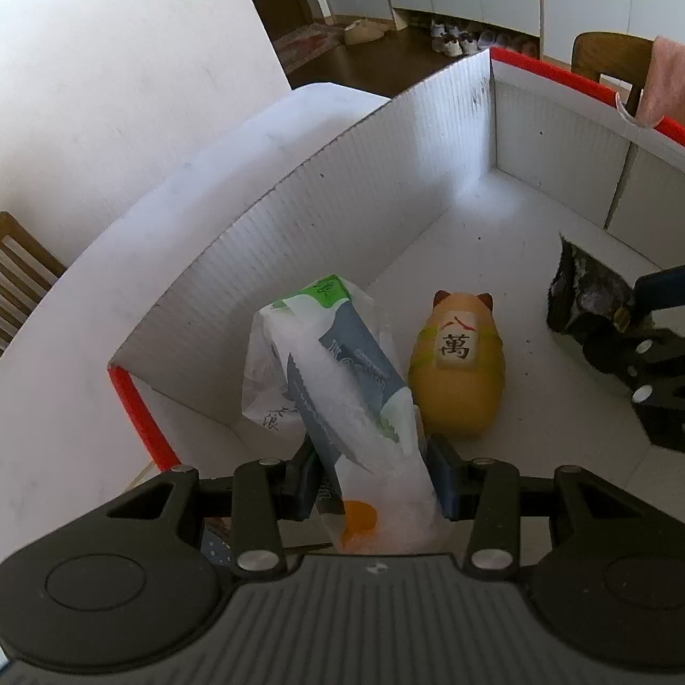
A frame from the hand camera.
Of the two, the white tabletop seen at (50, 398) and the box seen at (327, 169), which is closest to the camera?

box

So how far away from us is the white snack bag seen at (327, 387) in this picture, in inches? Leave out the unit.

5.0

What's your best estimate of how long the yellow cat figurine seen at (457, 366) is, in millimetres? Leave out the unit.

70

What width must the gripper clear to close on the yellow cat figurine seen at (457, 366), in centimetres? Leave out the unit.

4.5

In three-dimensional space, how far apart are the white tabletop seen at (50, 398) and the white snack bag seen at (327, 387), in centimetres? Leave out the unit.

34.2

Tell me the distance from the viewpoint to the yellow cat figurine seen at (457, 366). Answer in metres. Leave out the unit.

0.172

